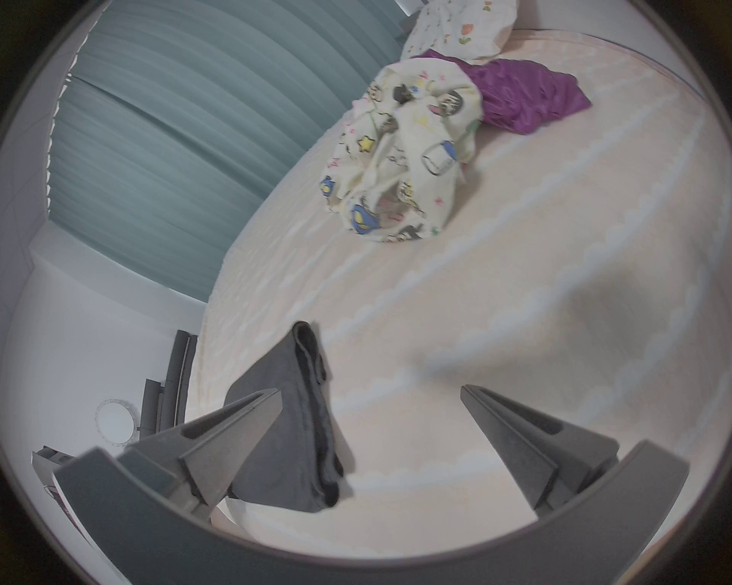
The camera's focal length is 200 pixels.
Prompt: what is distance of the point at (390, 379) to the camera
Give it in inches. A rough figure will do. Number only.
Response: 6

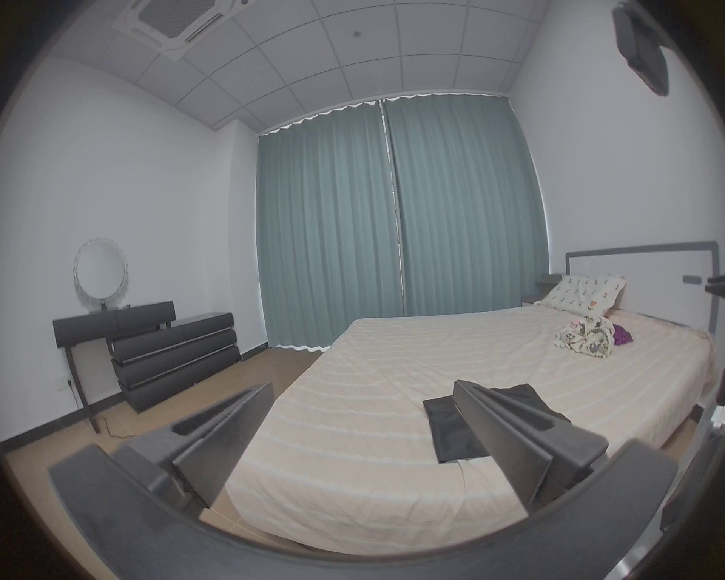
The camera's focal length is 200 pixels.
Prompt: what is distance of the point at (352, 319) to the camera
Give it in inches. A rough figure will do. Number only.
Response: 82

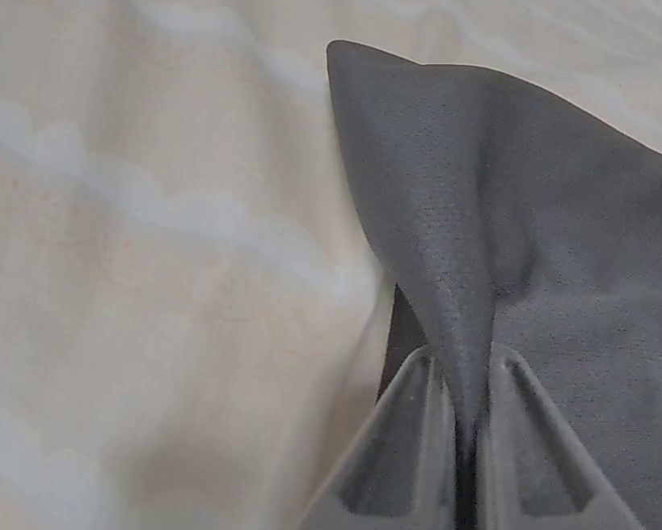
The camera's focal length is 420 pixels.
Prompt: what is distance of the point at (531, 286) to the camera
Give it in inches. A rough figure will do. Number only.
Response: 5

